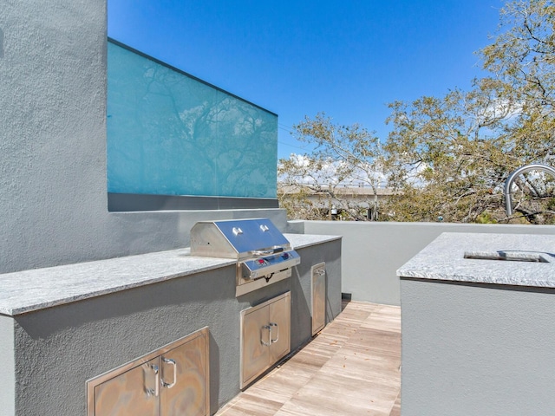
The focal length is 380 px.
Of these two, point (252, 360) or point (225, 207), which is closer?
point (252, 360)

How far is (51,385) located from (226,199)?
2712 millimetres

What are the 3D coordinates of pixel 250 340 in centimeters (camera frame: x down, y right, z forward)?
(92, -19, 265)

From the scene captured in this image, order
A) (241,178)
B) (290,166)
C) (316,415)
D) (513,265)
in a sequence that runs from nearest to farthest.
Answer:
(513,265) < (316,415) < (241,178) < (290,166)

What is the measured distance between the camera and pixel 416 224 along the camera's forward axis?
4961mm

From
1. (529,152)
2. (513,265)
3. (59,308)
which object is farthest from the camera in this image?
(529,152)

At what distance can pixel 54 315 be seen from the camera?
4.67ft

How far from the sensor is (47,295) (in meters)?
1.48

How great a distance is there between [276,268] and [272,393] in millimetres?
858

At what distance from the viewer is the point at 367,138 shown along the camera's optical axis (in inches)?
382

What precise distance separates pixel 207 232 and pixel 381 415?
1604 mm

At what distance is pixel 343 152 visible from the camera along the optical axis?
9.99m

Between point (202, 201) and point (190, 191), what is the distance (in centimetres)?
18

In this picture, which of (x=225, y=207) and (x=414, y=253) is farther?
(x=414, y=253)

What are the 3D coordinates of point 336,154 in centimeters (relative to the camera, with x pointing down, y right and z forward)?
(-141, 157, 1006)

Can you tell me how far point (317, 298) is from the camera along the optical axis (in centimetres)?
387

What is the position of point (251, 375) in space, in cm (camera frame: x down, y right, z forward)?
(117, -19, 267)

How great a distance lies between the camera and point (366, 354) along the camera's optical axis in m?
3.41

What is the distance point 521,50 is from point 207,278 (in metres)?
8.13

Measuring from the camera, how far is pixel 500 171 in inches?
283

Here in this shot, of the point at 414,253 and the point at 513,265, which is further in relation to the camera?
the point at 414,253

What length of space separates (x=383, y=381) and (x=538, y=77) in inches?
279

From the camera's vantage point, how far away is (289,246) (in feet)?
10.3
